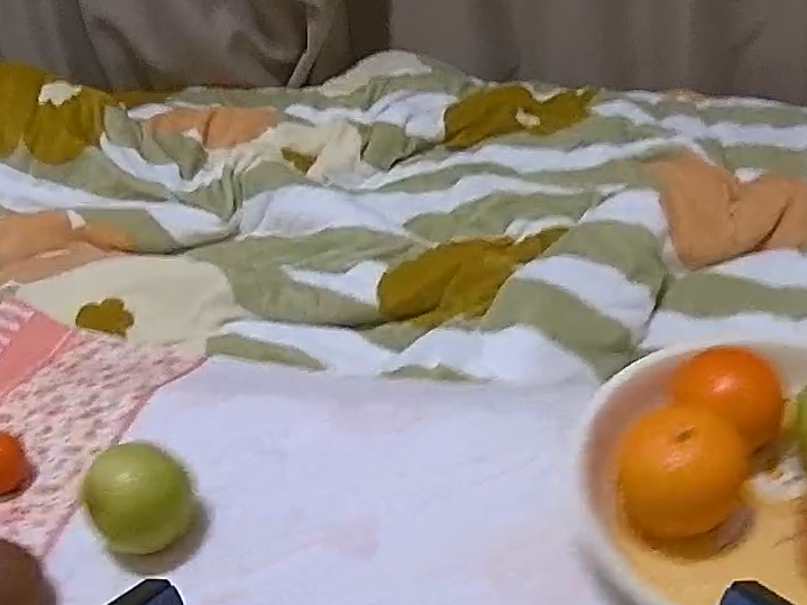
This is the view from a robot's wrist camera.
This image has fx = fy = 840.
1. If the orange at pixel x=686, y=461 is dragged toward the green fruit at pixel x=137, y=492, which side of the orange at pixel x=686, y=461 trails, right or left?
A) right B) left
A
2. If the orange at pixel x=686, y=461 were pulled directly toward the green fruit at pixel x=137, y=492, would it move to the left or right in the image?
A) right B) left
B
